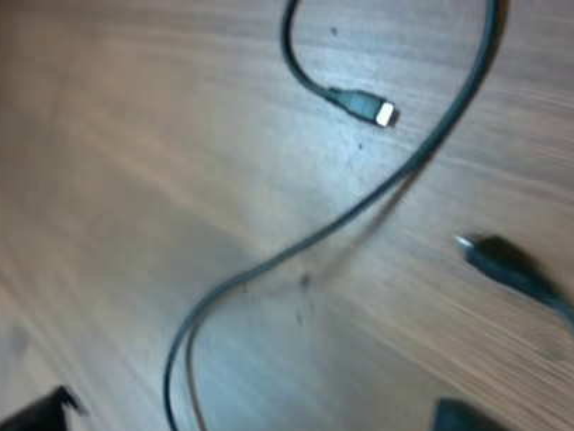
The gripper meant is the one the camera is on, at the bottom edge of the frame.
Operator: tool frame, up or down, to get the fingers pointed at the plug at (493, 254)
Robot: down
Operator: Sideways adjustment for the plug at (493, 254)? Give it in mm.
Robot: right 117 mm
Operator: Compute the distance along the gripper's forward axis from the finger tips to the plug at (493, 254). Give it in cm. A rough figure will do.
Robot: 13 cm
